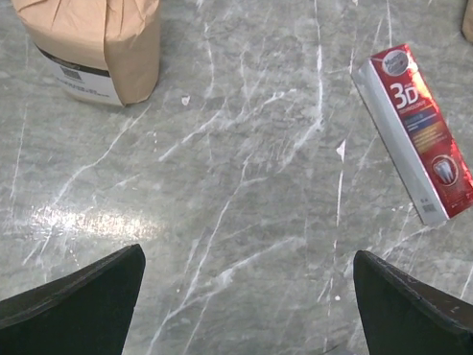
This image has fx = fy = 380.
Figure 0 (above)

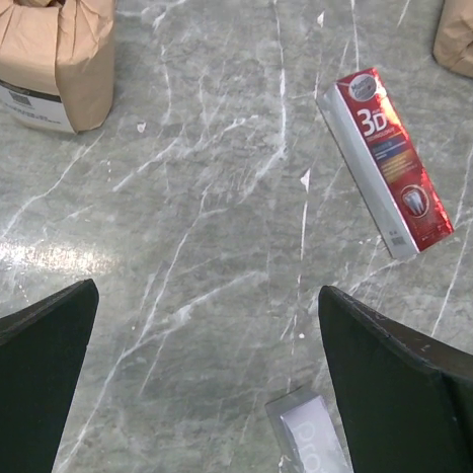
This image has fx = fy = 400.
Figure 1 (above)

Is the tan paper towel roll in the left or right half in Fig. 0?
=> left
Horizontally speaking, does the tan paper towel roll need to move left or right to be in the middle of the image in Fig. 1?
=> right
